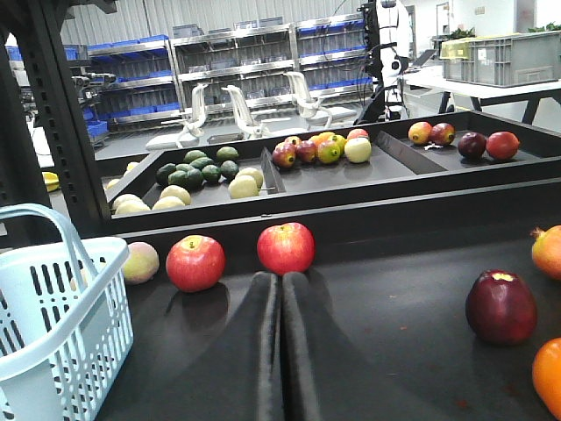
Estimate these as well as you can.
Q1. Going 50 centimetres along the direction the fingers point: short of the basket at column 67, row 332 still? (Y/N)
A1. N

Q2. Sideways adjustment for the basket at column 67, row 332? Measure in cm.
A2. The lateral shift required before the jaws line up with the basket at column 67, row 332 is 19.4 centimetres left.

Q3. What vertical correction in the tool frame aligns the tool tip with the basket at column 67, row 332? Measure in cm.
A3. From the hand camera's perspective, the basket at column 67, row 332 is offset from the gripper centerline by 19.2 centimetres down.

